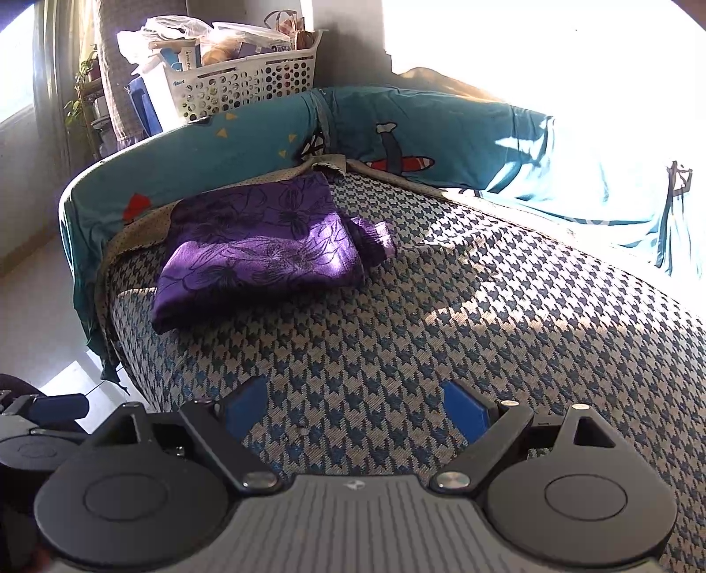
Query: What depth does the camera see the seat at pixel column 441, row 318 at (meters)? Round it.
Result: 0.34 m
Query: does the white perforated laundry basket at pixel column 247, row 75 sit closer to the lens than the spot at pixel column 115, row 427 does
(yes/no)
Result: no
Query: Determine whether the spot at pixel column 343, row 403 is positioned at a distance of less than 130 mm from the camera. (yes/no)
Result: no
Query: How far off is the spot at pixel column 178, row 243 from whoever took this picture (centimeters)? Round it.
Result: 38 cm
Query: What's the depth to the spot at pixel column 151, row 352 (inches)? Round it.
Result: 13 in
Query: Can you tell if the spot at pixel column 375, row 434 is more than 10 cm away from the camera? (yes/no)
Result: yes
